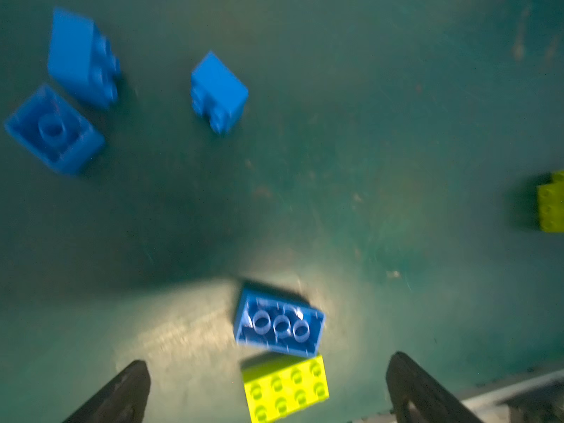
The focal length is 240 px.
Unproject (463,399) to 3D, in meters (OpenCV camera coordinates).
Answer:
(0.195, 0.189, 0.257)

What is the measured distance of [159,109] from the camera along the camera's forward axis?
0.554 ft

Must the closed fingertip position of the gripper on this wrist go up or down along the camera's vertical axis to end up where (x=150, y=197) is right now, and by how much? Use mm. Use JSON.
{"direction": "up", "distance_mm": 66}

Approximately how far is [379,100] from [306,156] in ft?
0.285

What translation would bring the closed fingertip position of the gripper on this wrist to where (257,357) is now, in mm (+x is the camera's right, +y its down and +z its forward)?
(-12, 55, 98)

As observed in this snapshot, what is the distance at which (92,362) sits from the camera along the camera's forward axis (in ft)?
0.493

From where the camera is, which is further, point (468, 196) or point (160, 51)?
point (468, 196)

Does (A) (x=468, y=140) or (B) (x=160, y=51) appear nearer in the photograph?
(B) (x=160, y=51)

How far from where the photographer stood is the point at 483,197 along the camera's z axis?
267 millimetres

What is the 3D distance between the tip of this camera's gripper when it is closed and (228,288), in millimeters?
98

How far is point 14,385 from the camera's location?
0.136m

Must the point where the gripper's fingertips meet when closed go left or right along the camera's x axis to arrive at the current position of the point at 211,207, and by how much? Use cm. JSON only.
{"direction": "left", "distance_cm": 4.6}

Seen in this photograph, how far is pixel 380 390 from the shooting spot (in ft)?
0.736

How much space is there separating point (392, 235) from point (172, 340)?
20.8 cm

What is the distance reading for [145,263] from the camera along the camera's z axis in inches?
6.41

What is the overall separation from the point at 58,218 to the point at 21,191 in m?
0.026

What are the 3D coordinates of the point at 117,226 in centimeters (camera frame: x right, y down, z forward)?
(-11.7, 1.0, 15.8)

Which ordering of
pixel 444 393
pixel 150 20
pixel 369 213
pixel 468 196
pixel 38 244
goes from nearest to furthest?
pixel 444 393 < pixel 38 244 < pixel 150 20 < pixel 369 213 < pixel 468 196

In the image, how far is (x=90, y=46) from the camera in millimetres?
129

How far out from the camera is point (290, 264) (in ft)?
0.649

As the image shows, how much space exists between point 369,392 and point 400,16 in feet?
1.068

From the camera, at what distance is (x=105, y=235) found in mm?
155

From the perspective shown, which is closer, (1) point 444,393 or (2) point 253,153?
(1) point 444,393

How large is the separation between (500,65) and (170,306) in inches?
15.19

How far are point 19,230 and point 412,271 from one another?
1.034ft

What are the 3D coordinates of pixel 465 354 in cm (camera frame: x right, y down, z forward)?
(19.4, 14.2, 25.8)

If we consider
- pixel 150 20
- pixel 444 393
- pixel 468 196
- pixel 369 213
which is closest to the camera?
pixel 444 393
